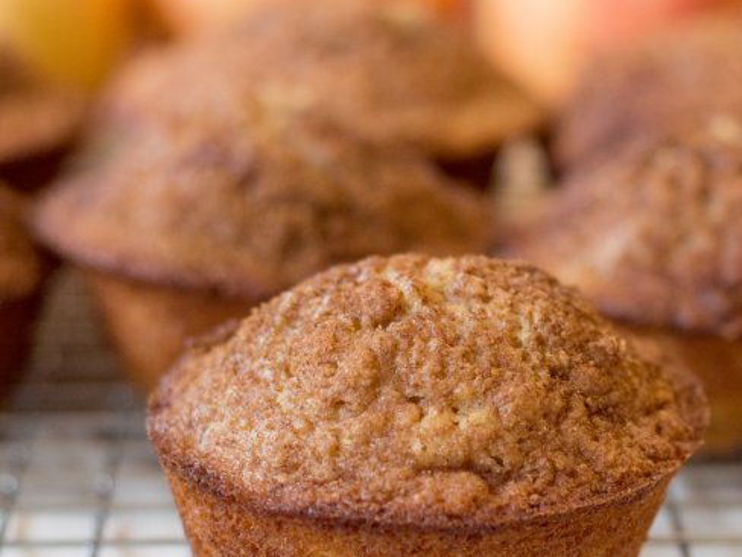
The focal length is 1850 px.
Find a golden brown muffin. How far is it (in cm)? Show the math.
Position in the image: (421, 460)
Edge pixels: (166, 474), (700, 432)
Span in the image = sqrt((700 - 166)**2 + (474 - 432)**2) = 536 px
Real span ~ 7.6 cm
Depth = focal length * real span / span in the image = 1850 * 7.6 / 536 = 26.2 cm
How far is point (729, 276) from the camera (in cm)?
33.3
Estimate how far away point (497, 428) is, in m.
0.26
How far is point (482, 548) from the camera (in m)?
0.26
